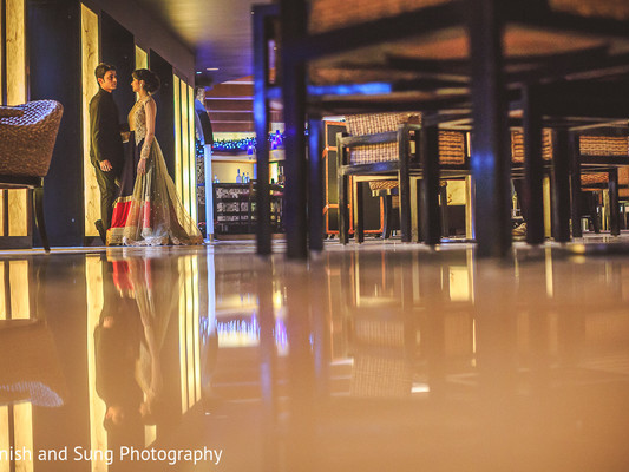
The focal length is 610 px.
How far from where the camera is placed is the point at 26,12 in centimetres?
624

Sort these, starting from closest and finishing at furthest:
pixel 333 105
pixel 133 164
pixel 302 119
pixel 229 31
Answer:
pixel 302 119 → pixel 333 105 → pixel 133 164 → pixel 229 31

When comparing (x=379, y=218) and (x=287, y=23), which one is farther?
(x=379, y=218)

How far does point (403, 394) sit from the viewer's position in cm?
28

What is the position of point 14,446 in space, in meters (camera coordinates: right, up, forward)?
(-0.11, -0.08, 0.23)

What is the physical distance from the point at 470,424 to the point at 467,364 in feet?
0.35

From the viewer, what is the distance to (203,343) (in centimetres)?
44

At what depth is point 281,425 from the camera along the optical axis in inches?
9.5

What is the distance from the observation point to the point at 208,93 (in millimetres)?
13624

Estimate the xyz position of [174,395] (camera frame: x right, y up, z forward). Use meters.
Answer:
(-0.07, -0.08, 0.29)

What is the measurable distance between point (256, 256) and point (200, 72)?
10.6 m

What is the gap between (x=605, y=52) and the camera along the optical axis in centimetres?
149

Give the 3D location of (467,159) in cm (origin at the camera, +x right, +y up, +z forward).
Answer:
(93, 46, 372)

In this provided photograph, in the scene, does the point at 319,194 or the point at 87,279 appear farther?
the point at 319,194

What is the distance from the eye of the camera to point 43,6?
6802mm

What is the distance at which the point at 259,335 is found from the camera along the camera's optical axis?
47cm

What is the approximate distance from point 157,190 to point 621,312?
5455mm

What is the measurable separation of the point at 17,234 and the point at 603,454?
657cm

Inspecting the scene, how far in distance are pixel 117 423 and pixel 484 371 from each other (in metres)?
0.18

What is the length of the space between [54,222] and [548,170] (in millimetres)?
5196

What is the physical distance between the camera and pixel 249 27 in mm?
9487

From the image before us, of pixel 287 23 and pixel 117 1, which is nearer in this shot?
pixel 287 23

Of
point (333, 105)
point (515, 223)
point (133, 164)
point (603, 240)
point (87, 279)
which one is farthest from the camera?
point (515, 223)
